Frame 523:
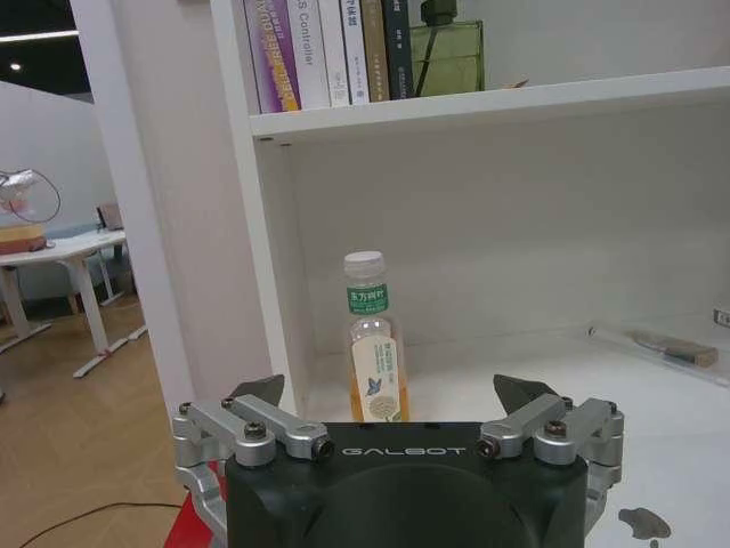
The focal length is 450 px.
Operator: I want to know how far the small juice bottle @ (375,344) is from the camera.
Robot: 44.4 centimeters
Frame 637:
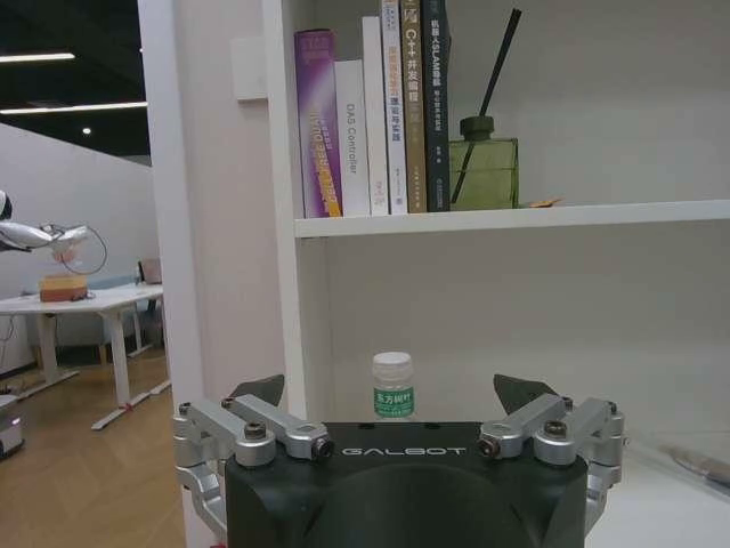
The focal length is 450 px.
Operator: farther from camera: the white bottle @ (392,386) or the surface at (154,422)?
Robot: the surface at (154,422)
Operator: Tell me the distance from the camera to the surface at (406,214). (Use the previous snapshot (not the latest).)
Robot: 67.6 centimeters
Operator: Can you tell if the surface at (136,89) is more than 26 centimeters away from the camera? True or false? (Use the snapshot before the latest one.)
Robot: true
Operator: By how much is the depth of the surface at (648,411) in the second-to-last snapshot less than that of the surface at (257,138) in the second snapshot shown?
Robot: 19.1 centimeters
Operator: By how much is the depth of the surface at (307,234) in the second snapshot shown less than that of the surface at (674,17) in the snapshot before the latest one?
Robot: 17.7 centimeters
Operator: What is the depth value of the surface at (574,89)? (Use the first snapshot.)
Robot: 41.4 centimeters
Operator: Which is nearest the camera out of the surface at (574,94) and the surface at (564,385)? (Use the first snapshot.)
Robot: the surface at (574,94)
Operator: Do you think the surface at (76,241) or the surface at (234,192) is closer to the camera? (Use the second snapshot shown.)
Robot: the surface at (234,192)
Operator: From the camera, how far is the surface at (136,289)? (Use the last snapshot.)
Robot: 344.4 centimeters
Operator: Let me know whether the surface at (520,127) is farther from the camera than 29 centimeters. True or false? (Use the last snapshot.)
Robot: true
